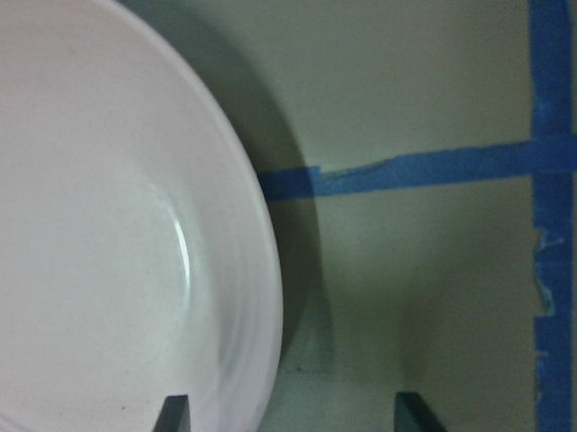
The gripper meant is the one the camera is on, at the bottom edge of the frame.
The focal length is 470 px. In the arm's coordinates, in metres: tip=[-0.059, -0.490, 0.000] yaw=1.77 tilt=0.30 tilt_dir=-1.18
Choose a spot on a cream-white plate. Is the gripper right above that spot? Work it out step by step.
Cream-white plate: at (102, 272)
Where the gripper would land: (296, 402)
Offset right in the picture ≈ -0.074 m
Offset up in the picture ≈ 0.044 m
Picture right, in the arm's axes = (cos(yaw), sin(yaw)) = (cos(1.77), sin(1.77)) = (-0.198, 0.980)
Picture up, in the arm's axes = (-sin(yaw), cos(yaw)) = (-0.980, -0.198)
Move = offset right × picture right + offset up × picture up = -0.074 × (-0.198, 0.980) + 0.044 × (-0.980, -0.198) = (-0.028, -0.081) m
New position = tip + move = (-0.059, -0.490) + (-0.028, -0.081) = (-0.087, -0.571) m
Distance to move = √((-0.028)² + (-0.081)²) = 0.086 m
Lined up (within 0.02 m)? 0.086 ≥ 0.02, so no
